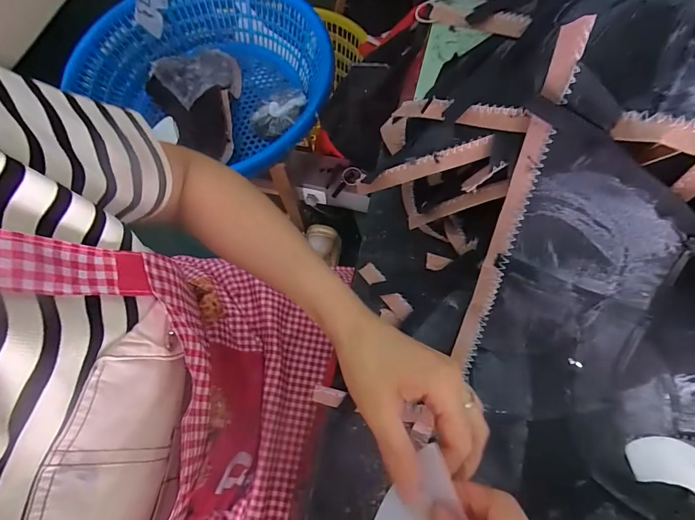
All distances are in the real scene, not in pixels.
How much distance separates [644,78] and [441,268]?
0.20 meters

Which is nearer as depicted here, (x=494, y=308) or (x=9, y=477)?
(x=9, y=477)

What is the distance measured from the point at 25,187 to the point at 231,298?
290 millimetres

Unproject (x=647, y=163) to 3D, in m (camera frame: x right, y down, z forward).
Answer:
(0.194, -0.062, 0.239)

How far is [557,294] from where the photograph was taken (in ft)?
0.94

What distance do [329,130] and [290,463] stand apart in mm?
537

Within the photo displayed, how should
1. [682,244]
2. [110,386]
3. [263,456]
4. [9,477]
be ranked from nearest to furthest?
[9,477]
[110,386]
[682,244]
[263,456]

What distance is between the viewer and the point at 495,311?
0.32 metres

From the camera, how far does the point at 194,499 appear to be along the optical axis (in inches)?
14.05

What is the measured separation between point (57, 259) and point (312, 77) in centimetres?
72.3

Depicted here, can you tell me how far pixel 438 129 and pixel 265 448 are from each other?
0.37 meters

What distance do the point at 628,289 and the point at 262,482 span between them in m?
0.39

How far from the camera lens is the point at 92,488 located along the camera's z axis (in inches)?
7.85

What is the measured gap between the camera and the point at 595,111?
23.0cm

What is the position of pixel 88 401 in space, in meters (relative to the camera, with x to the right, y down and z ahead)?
(-0.137, 0.075, 0.196)

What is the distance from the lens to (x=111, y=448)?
210 mm

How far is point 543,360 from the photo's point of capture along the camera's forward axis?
0.31m

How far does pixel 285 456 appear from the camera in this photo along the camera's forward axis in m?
0.42

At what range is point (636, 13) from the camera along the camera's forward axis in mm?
227

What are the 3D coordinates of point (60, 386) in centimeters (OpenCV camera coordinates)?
(-14.2, 6.3, 18.4)

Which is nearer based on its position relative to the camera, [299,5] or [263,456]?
[263,456]

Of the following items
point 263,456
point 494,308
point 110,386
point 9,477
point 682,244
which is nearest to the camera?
point 9,477

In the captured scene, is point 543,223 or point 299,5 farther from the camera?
point 299,5
